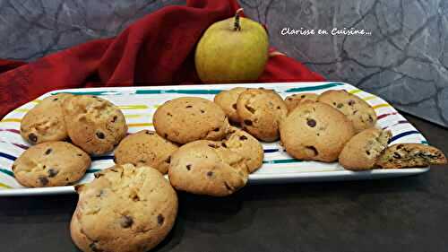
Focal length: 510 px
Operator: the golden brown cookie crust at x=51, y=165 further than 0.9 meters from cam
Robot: no
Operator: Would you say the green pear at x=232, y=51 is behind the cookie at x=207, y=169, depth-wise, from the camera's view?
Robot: yes
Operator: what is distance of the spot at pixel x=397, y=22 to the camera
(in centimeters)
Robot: About 54.9 centimeters from the camera.
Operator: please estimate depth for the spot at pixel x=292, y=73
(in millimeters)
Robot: I'd estimate 628 millimeters.
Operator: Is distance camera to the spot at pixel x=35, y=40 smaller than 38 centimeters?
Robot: no
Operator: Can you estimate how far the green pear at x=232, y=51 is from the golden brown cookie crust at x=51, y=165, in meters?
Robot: Around 0.257 meters, point to point.
